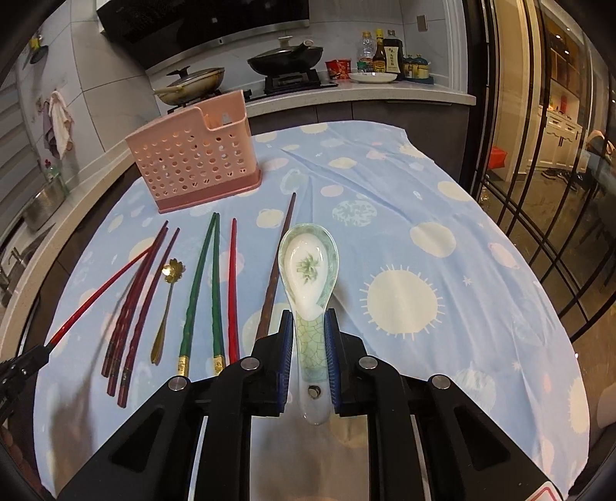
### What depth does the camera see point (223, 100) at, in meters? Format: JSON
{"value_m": 0.279}

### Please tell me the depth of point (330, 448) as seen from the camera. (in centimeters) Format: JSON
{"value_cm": 11.4}

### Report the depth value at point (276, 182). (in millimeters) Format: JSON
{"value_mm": 338}

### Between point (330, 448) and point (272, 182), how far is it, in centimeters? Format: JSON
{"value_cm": 33.0}

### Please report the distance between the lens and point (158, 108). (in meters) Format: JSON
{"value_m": 0.964}

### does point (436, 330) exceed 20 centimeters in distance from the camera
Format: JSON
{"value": false}

